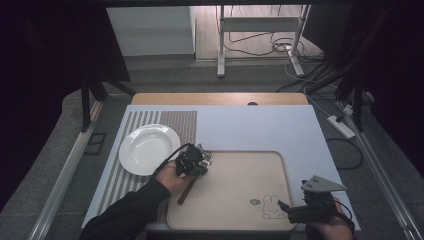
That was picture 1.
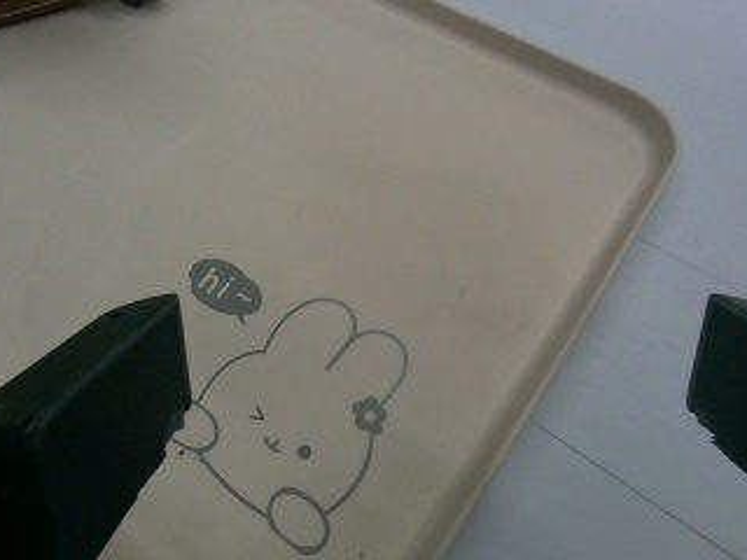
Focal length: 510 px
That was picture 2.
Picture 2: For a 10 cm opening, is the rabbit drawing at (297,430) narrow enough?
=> Yep.
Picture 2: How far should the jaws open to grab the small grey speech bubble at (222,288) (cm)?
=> 1.9 cm.
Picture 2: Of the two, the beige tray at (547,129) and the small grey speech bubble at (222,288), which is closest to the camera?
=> The small grey speech bubble.
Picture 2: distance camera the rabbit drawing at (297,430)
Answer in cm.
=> 17.0 cm.
